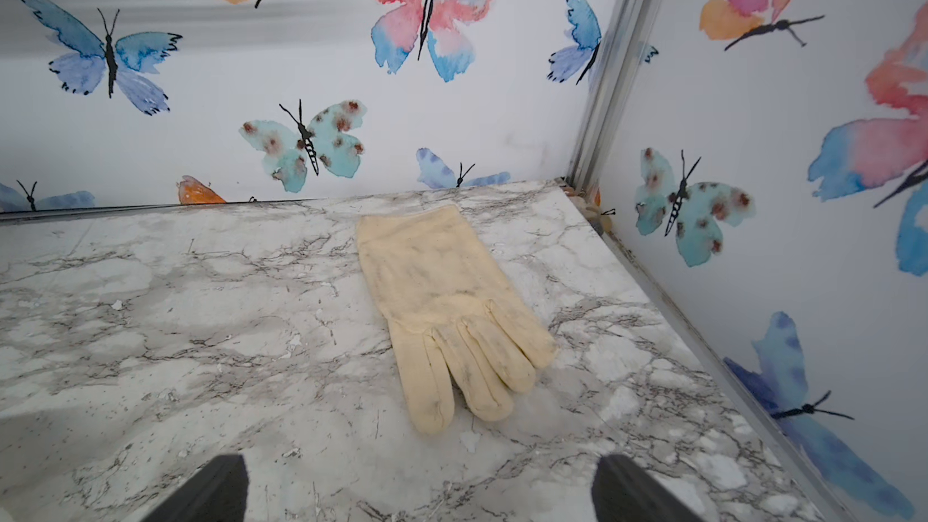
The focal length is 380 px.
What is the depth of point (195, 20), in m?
0.38
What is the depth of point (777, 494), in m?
0.25
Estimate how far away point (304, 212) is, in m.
0.46
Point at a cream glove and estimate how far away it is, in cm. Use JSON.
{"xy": [445, 304], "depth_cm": 33.8}
